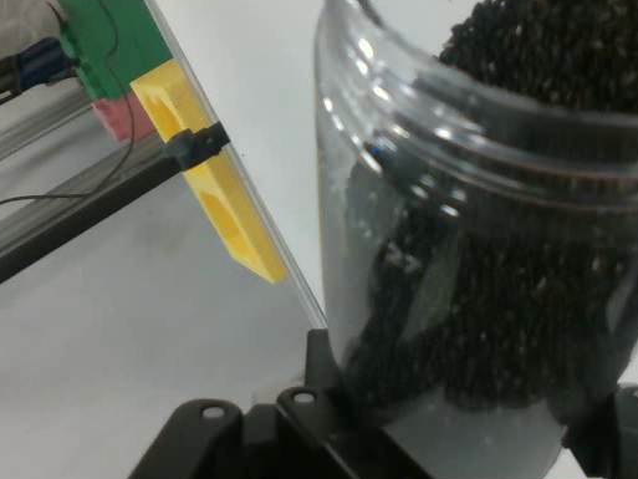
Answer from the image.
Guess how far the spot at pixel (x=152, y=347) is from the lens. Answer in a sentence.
The spot at pixel (x=152, y=347) has a depth from the camera of 1.34 meters.
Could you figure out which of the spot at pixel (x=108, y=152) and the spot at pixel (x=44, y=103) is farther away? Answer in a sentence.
Comparing how far the spot at pixel (x=108, y=152) and the spot at pixel (x=44, y=103) are from the camera, the farther is the spot at pixel (x=44, y=103).
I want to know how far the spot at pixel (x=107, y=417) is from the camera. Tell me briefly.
The spot at pixel (x=107, y=417) sits 1.24 meters from the camera.
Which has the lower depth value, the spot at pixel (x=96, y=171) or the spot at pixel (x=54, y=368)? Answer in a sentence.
When the spot at pixel (x=96, y=171) and the spot at pixel (x=54, y=368) are compared by distance to the camera, the closer is the spot at pixel (x=54, y=368).
